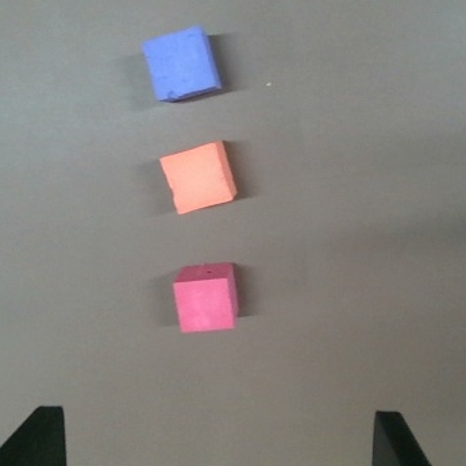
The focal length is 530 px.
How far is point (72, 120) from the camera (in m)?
0.60
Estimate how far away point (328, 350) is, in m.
0.65
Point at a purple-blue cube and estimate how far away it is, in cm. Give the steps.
Location: (181, 60)
Edge pixels: (173, 33), (190, 96)
Span in the image = sqrt((190 - 173)^2 + (96 - 33)^2) = 65 px
Physical span ≈ 6.2 cm
Depth = focal length * physical span / span in the image = 530 * 6.2 / 65 = 50.6 cm
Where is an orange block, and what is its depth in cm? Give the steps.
Location: (199, 174)
Edge pixels: (169, 185), (229, 169)
Span in the image = sqrt((229 - 169)^2 + (185 - 169)^2) = 62 px
Physical span ≈ 6.6 cm
Depth = focal length * physical span / span in the image = 530 * 6.6 / 62 = 56.4 cm
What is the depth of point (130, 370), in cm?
66.9
